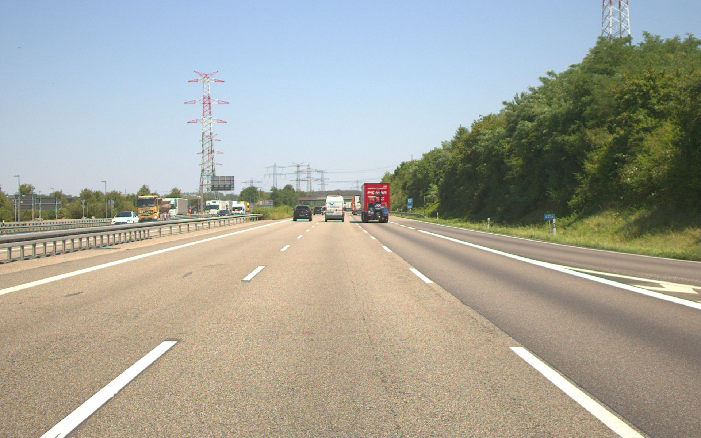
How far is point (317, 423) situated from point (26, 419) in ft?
6.78

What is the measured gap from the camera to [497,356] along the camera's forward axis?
13064 millimetres

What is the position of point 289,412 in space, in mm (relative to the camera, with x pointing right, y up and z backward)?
(-442, -1481, -9412)

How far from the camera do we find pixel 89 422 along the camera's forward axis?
9.05m

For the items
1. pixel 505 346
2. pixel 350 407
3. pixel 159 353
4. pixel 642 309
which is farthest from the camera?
pixel 642 309

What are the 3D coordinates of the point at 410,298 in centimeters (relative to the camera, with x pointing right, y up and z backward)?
(105, -141, -2129)

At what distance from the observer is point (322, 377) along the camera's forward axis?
11.3 metres

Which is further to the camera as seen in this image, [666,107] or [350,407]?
[666,107]

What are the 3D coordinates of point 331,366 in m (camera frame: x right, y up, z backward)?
(-0.16, -1.46, -12.05)

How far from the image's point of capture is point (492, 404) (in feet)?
32.4

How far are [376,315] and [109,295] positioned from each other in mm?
5512

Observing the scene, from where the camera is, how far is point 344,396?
10186 millimetres

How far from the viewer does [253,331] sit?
15.3m

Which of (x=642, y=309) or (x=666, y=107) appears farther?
(x=666, y=107)

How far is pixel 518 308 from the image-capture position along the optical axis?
19.6 meters

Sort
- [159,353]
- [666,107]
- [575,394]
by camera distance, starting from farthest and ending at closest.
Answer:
[666,107] > [159,353] > [575,394]

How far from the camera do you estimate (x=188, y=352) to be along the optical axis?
42.9 feet

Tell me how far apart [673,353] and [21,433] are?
24.9 feet

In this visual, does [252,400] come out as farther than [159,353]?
No

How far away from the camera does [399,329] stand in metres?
15.8

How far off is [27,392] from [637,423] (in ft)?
15.9

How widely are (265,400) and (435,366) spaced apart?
8.82ft

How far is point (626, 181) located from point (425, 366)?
5783cm
